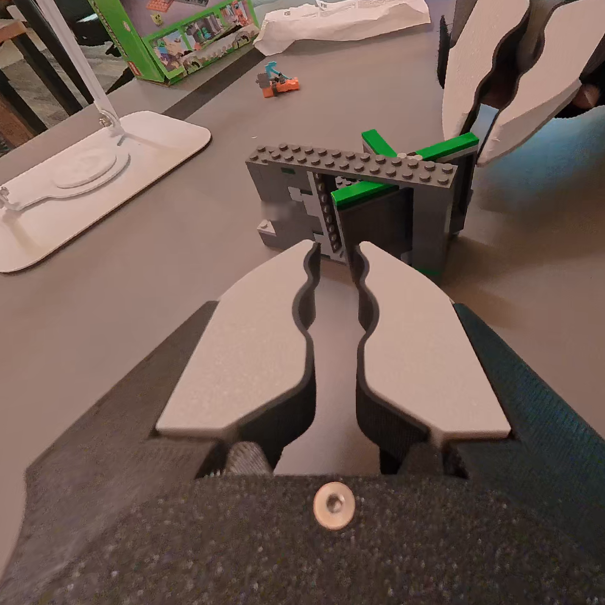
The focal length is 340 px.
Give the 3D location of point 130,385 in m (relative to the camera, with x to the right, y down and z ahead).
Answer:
(-0.034, 0.016, 0.077)

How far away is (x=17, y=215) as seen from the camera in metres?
0.350

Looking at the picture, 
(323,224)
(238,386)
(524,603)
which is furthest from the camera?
(323,224)

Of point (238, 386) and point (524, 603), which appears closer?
point (524, 603)

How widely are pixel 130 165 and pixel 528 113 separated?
36.0 centimetres

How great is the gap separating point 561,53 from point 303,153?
5.32 inches

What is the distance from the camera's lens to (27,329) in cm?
26.5

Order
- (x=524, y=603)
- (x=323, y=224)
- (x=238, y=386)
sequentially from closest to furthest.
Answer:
(x=524, y=603) → (x=238, y=386) → (x=323, y=224)

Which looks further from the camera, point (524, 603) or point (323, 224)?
point (323, 224)

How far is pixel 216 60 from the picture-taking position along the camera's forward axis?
0.502 metres

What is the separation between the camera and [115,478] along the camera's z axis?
0.062m

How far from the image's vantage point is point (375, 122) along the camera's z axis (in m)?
0.315

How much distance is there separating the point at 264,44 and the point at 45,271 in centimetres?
40.8

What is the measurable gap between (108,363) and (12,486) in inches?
2.68

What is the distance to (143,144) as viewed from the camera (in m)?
0.383

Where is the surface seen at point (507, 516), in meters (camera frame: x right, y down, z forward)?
(0.030, 0.030, 0.049)

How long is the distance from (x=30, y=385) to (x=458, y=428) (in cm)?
26.0

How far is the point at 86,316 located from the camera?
0.258m

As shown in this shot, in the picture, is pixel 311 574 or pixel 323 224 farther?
pixel 323 224

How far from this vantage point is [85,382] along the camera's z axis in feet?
0.744

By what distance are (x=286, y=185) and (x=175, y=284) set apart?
0.384 ft

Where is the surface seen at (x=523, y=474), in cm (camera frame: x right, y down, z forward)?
(3.8, 2.8, 5.6)

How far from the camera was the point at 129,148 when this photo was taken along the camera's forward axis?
384 millimetres
